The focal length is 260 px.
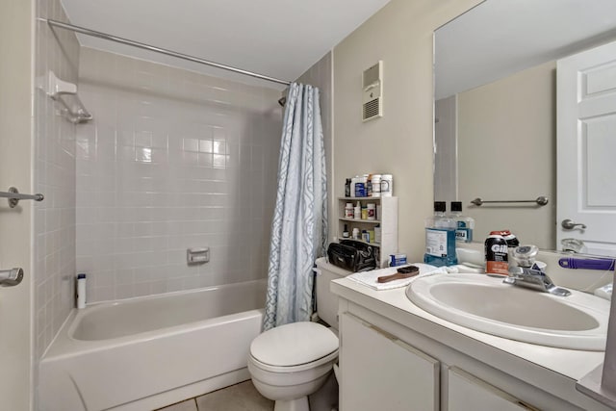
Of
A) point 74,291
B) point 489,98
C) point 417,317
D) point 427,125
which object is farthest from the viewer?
point 74,291

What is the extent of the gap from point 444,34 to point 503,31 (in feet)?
0.78

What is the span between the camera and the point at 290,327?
56.3 inches

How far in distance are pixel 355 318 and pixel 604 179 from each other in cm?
84

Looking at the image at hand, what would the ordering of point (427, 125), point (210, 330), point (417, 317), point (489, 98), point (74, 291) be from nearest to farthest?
point (417, 317) → point (489, 98) → point (427, 125) → point (210, 330) → point (74, 291)

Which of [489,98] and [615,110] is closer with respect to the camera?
[615,110]

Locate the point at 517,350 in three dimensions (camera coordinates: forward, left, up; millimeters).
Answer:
(495, -391, -272)

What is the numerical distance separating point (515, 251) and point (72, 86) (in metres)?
2.10

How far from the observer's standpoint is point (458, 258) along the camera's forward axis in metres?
1.11

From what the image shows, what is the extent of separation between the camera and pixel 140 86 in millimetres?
2018

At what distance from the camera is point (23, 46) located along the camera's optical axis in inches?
40.6

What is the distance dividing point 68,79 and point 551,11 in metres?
2.38

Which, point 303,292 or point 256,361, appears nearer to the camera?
point 256,361

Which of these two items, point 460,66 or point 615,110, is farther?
point 460,66

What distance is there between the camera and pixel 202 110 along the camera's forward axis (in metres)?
2.23

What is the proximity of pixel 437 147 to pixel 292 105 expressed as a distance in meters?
1.05

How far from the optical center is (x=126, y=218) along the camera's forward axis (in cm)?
199

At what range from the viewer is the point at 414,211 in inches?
51.5

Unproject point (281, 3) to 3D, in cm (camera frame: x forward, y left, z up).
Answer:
(142, 14, 108)

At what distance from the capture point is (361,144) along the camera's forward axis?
5.32ft

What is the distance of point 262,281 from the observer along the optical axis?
8.00 feet

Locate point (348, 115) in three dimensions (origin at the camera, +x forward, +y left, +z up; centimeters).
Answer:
(172, -27, 59)

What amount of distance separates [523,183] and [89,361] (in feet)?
6.60
